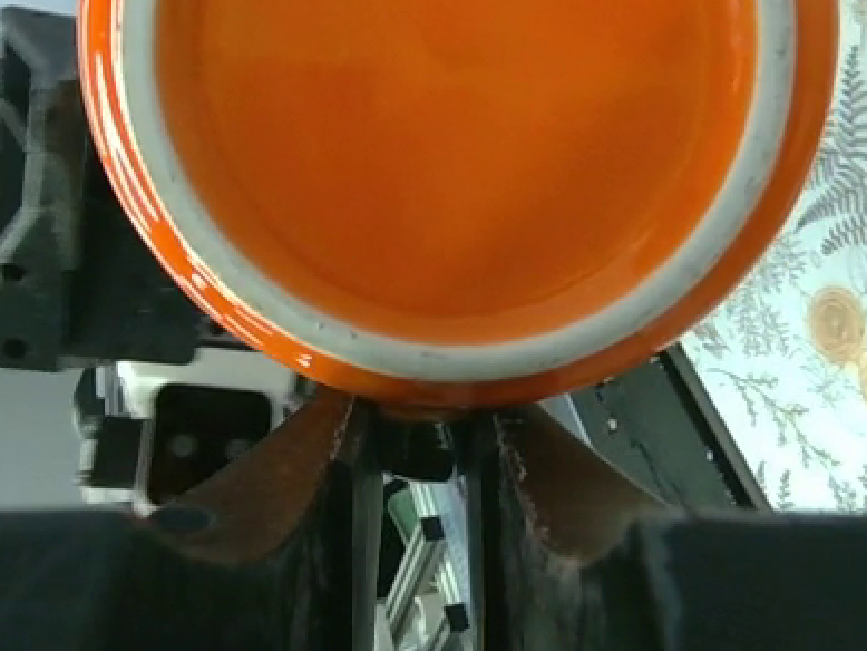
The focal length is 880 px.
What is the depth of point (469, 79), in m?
0.096
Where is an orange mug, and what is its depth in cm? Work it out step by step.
Pixel: (455, 23)
Edge pixels: (81, 50), (834, 50)
Span in the image = 834 - 81 = 753 px
Real span ~ 7.9 cm
Distance = focal length * real span / span in the image = 880 * 7.9 / 753 = 9.2 cm
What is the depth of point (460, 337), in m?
0.097
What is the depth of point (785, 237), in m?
0.479
